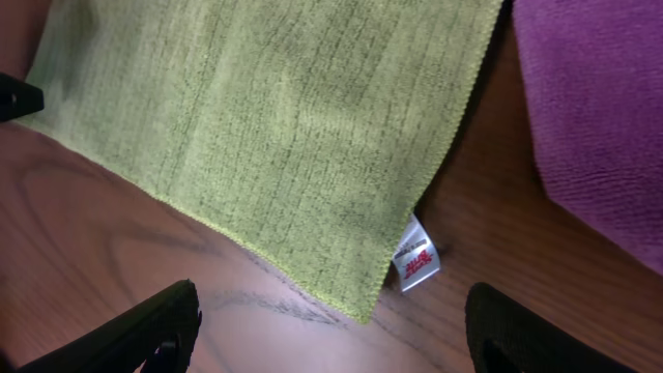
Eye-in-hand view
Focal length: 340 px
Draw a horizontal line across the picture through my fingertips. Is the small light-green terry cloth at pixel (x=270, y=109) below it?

No.

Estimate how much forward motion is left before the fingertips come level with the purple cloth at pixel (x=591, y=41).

Approximately 6.2 cm.

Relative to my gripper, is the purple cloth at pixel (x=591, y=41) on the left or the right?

For the purple cloth at pixel (x=591, y=41), it's right.

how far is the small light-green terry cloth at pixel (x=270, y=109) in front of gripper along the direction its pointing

Looks like 11.2 cm.

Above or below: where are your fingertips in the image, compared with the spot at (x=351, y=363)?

In the image, the fingertips are above the spot at (x=351, y=363).

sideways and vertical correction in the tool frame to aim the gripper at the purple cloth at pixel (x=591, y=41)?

Move 9.6 cm right and 6.8 cm up.

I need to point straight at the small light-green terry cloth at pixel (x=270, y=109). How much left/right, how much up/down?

It needs 3.2 cm left and 3.2 cm up.

